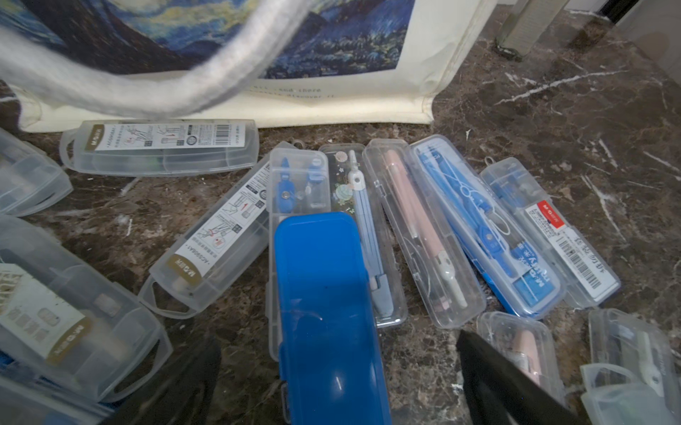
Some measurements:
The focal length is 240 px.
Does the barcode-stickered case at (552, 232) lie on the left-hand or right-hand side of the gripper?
The barcode-stickered case at (552, 232)? right.
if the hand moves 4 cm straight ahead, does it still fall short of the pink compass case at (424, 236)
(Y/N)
Y
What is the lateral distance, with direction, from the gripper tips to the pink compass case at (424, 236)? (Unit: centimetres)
Should be 6.4 cm to the right.
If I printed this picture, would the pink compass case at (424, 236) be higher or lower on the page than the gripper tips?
The pink compass case at (424, 236) is higher in the picture.
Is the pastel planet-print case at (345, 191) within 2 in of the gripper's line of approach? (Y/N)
Y
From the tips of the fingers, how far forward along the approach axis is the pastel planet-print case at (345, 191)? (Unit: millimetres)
About 112 mm, forward only.
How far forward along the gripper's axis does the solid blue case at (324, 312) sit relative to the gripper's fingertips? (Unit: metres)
It's 0.030 m.
